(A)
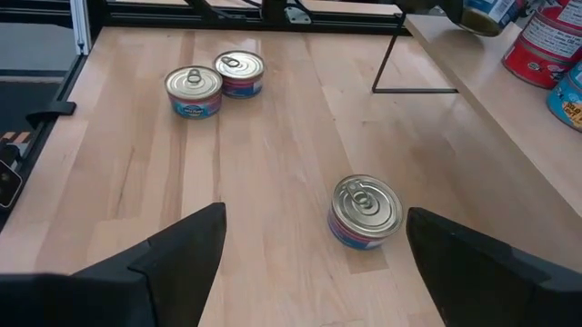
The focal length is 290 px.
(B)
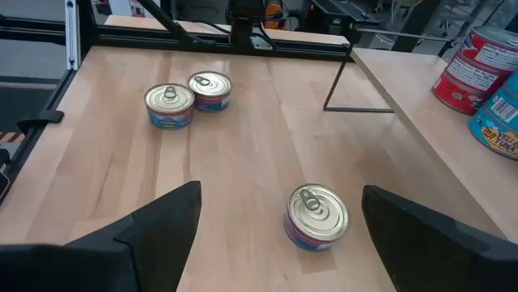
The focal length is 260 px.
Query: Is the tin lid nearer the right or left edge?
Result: Left
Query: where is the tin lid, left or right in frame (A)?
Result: Left
